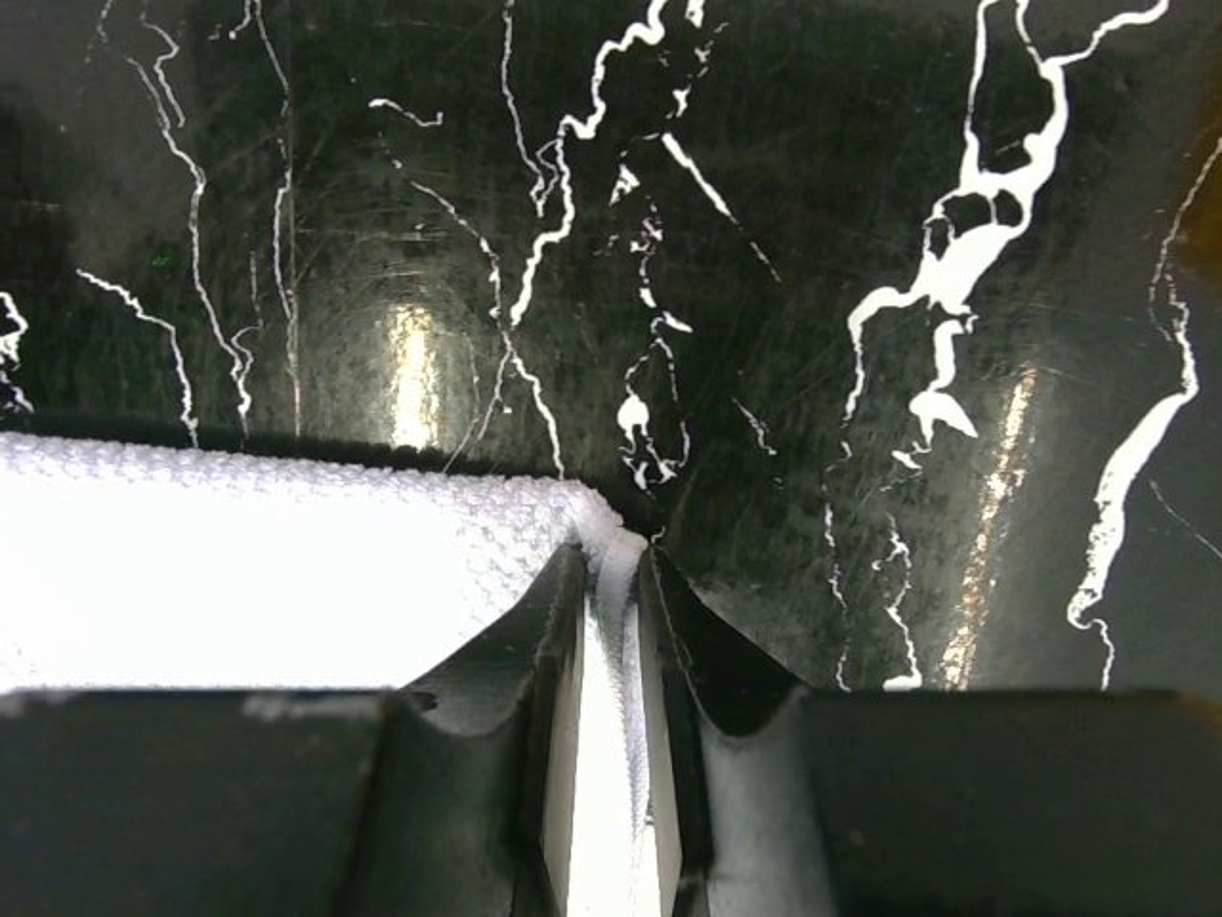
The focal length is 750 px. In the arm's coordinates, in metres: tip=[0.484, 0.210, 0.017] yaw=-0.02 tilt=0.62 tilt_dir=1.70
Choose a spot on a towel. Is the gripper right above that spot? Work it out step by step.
Towel: at (163, 568)
Where the gripper would land: (609, 564)
Gap right in the picture ≈ -0.094 m
Gap up in the picture ≈ -0.003 m
Picture right, in the arm's axes = (cos(yaw), sin(yaw)) = (cos(-0.02), sin(-0.02)) = (1.000, -0.020)
Picture up, in the arm's axes = (-sin(yaw), cos(yaw)) = (0.020, 1.000)
Move = gap right × picture right + gap up × picture up = -0.094 × (1.000, -0.020) + (-0.003) × (0.020, 1.000) = (-0.094, -0.001) m
New position = tip + move = (0.484, 0.210) + (-0.094, -0.001) = (0.390, 0.209) m
Distance to move = √((-0.094)² + (-0.001)²) = 0.094 m
Lined up (within 0.02 m)? 0.094 ≥ 0.02, so no
